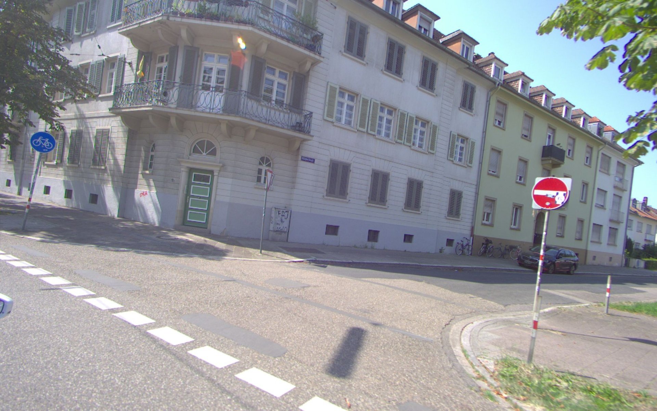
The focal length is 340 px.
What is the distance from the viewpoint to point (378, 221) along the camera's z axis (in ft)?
57.6

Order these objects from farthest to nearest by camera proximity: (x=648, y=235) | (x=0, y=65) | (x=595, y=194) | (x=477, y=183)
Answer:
1. (x=648, y=235)
2. (x=595, y=194)
3. (x=477, y=183)
4. (x=0, y=65)

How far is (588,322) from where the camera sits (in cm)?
743

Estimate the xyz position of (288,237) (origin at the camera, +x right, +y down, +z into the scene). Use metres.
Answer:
(-1.83, 0.95, 14.83)

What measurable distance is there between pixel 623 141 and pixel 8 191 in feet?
99.3

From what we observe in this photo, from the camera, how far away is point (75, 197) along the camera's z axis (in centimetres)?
1684

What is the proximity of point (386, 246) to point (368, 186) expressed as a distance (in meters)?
3.28

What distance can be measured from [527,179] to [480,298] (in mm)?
20435

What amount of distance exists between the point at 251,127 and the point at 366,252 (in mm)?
7157

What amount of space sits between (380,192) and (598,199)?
2766 cm

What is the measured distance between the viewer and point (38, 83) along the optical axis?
1178 cm

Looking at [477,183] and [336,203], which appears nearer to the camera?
[336,203]

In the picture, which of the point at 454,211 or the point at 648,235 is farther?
the point at 648,235

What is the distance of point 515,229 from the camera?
24801mm

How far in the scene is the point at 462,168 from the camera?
21238mm

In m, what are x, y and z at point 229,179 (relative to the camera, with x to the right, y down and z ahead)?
(-4.05, -1.34, 13.62)

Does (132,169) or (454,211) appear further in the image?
(454,211)

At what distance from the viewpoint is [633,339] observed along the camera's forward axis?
630 centimetres

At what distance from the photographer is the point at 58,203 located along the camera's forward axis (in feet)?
58.3

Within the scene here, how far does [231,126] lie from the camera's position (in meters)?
13.2

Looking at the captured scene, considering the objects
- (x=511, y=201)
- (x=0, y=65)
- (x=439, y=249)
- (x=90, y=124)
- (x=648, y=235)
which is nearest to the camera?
(x=0, y=65)

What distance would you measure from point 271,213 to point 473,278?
833 cm

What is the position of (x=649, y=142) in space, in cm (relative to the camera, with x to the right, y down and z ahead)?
(349, -76, 369)
